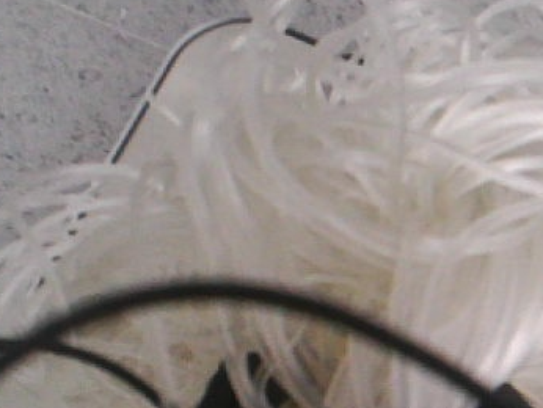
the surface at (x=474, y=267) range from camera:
11.9 cm
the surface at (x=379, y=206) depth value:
12.7 cm
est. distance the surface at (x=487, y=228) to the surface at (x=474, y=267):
0.7 cm
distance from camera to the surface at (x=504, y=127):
13.0 cm
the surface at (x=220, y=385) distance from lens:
10.2 cm
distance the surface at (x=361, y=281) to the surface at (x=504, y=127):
3.7 cm
